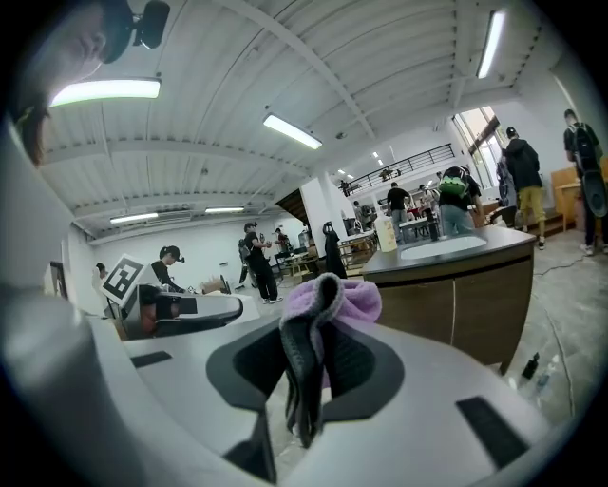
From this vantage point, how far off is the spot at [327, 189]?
It's roughly 345.9 cm from the lens.
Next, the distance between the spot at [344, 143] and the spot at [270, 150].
Roughly 165.3 cm.
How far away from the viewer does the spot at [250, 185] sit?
358.3 cm, roughly.
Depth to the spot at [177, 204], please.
Maybe 268.4 cm.
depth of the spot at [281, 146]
I'd estimate 244.4 cm.
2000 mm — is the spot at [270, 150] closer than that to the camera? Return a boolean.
False
